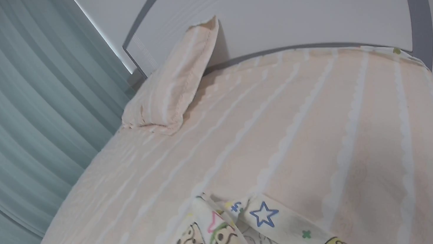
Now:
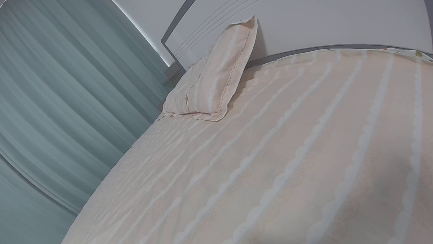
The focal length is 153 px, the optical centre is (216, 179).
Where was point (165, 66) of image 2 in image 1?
[127, 73]
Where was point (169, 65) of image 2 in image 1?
[132, 72]
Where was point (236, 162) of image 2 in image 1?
[187, 190]
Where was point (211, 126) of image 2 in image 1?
[165, 141]
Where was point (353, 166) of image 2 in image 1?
[332, 195]
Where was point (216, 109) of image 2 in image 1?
[171, 121]
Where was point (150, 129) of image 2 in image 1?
[110, 142]
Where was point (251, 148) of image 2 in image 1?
[204, 170]
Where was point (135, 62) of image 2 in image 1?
[96, 69]
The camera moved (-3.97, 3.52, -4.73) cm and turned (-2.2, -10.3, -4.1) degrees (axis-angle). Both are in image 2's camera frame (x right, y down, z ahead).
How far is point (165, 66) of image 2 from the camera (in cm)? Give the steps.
In image 1: (127, 73)
Lens distortion: too large to triangulate
Depth ≈ 128.4 cm
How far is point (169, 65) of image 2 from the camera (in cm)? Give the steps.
In image 1: (132, 72)
Lens distortion: too large to triangulate
Depth ≈ 123.4 cm
